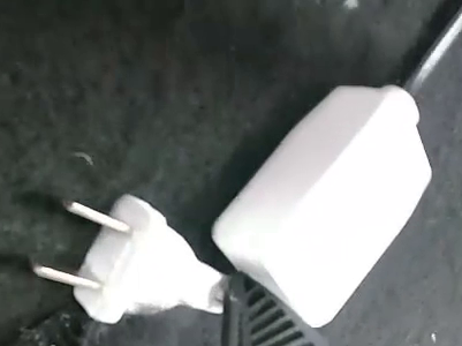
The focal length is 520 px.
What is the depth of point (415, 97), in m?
0.139
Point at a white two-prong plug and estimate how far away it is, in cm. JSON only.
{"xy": [130, 268], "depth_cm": 10.3}
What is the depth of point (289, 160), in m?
0.112
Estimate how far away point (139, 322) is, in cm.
12.4
